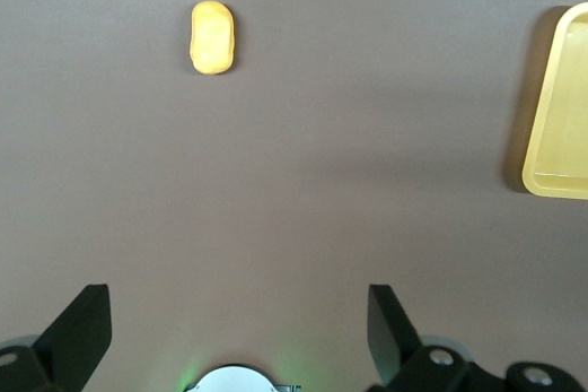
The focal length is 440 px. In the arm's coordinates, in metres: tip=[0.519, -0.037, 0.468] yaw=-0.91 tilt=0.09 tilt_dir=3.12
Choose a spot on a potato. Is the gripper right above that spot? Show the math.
Potato: pixel (212, 36)
Going straight down, the gripper lands at: (280, 138)
Gap right in the picture ≈ -0.079 m
Gap up in the picture ≈ 0.138 m
Picture right, in the arm's axes = (cos(yaw), sin(yaw)) = (cos(-0.91), sin(-0.91)) = (0.614, -0.790)
Picture up, in the arm's axes = (-sin(yaw), cos(yaw)) = (0.790, 0.614)
Move = gap right · picture right + gap up · picture up = -0.079 · (0.614, -0.790) + 0.138 · (0.790, 0.614) = (0.061, 0.147) m
Goal = tip + move = (0.519, -0.037) + (0.061, 0.147) = (0.580, 0.110) m
Distance to move = √(0.061² + 0.147²) = 0.159 m
Lined up (within 0.02 m)? 0.159 ≥ 0.02, so no
